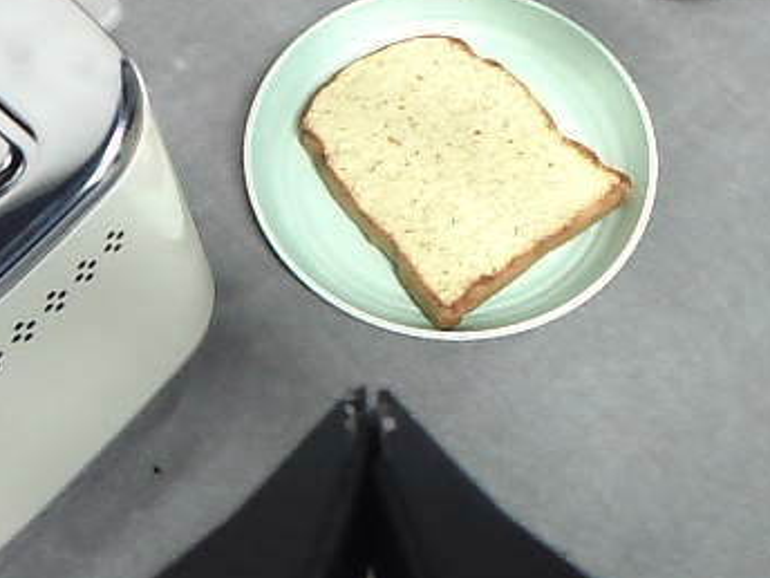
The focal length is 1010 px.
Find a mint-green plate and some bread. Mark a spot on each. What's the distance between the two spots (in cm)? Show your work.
Mint-green plate: pixel (558, 59), depth ≈ 53.9 cm
Bread: pixel (433, 144), depth ≈ 50.5 cm
Gap across the image ≈ 8.3 cm
Depth gap = 53.9 - 50.5 = 3.4 cm
Total distance = √(gap across the image² + depth gap²) = √(8.3² + 3.4²) = 9.0 cm
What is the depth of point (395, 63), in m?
0.532
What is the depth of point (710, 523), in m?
0.433
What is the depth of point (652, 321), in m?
0.474
